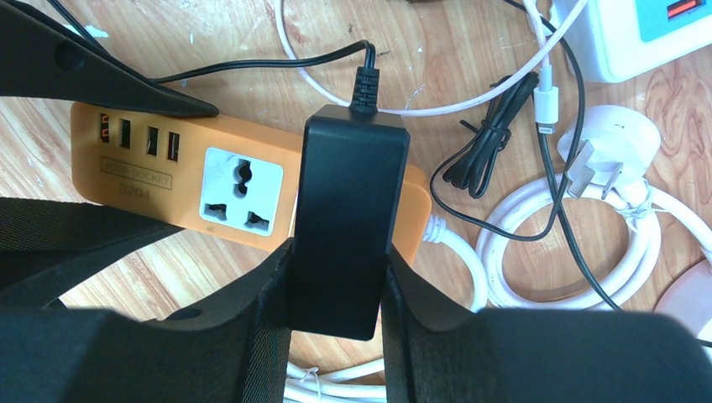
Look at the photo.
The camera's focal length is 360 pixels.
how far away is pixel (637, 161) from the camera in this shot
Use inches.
6.0 in

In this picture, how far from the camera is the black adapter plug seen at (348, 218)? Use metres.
0.106 m

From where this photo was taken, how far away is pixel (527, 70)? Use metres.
0.138 m

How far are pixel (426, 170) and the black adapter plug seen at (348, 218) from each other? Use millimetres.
96 mm

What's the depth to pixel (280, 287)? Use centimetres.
9.6 cm

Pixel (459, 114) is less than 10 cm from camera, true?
no

